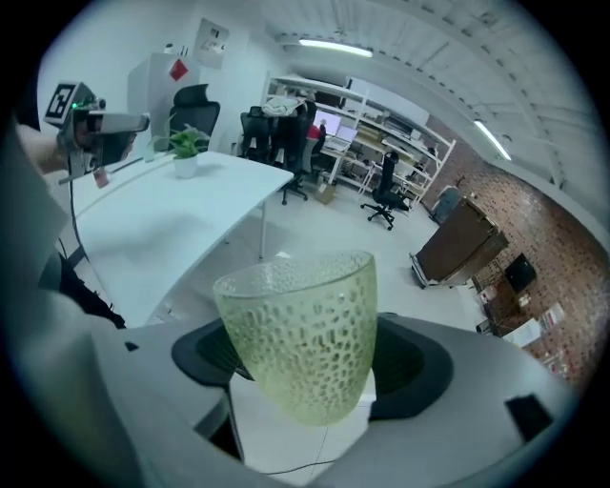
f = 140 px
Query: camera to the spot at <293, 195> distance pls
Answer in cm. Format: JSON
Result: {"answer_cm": 213.0}
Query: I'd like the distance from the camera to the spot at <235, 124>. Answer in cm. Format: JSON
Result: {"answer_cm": 195.4}
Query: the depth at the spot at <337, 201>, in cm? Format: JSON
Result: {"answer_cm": 237.7}
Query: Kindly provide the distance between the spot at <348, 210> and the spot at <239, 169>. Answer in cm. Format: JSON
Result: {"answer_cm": 194.5}
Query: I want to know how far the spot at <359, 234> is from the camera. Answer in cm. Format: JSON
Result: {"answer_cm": 185.6}
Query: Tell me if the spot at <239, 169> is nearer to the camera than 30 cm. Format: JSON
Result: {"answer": false}
